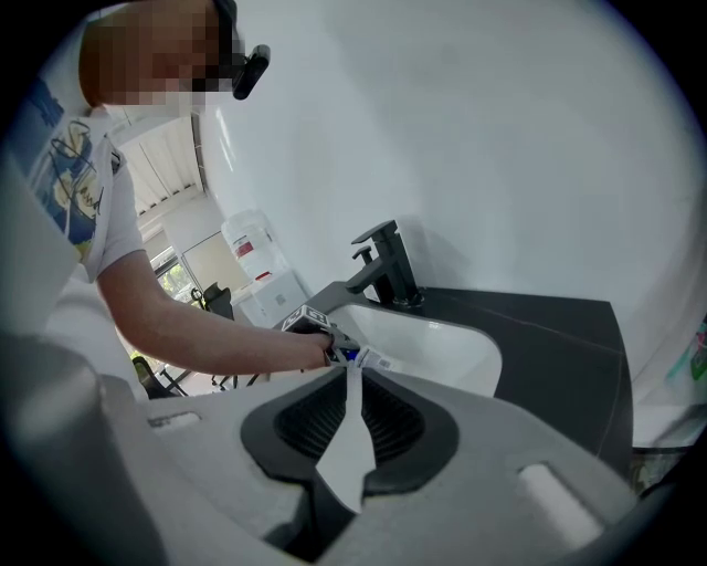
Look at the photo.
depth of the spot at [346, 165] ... 355 millimeters
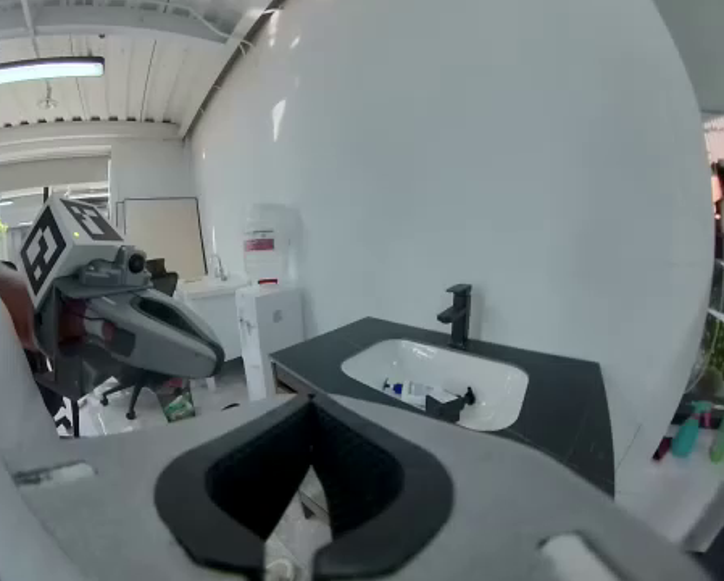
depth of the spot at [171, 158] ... 2254 millimeters
